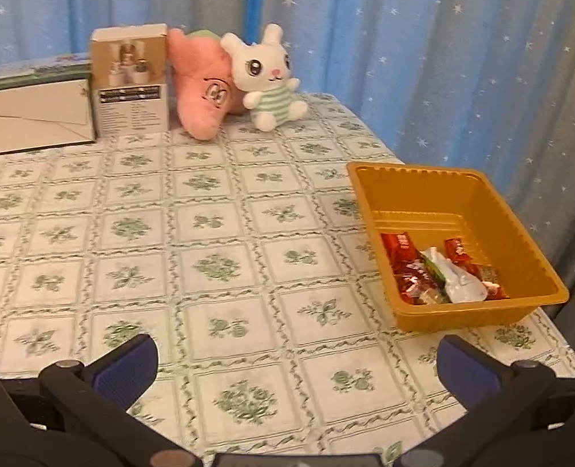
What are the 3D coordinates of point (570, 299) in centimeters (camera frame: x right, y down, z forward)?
(97.9, 22.9, 123.7)

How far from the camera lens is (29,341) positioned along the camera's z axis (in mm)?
368

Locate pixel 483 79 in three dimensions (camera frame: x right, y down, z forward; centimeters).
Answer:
(50.8, -40.1, 98.1)

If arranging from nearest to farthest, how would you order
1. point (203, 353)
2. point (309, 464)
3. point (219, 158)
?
1. point (309, 464)
2. point (203, 353)
3. point (219, 158)

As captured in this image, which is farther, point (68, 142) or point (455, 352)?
point (68, 142)

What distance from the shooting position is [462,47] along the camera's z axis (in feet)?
2.965

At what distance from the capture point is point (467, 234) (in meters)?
0.573

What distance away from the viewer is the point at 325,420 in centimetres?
34.3

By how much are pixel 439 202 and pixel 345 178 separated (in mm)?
151

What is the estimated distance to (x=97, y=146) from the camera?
0.683 metres

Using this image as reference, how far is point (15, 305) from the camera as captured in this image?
1.316 feet

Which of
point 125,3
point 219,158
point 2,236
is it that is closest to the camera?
point 2,236

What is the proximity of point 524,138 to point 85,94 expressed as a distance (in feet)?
3.732

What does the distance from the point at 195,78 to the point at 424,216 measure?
17.98 inches

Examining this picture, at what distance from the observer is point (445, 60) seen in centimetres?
94.0

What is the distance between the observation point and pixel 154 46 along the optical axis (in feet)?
2.119

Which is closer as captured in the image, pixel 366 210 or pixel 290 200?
pixel 366 210

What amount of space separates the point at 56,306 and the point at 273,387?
0.248 meters

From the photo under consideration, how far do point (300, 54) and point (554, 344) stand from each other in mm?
774

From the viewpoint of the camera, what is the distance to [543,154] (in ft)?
3.609

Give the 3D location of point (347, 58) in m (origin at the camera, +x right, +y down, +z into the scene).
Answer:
(0.142, -0.422, 0.968)

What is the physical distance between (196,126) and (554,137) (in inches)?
39.52

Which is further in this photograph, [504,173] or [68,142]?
[504,173]
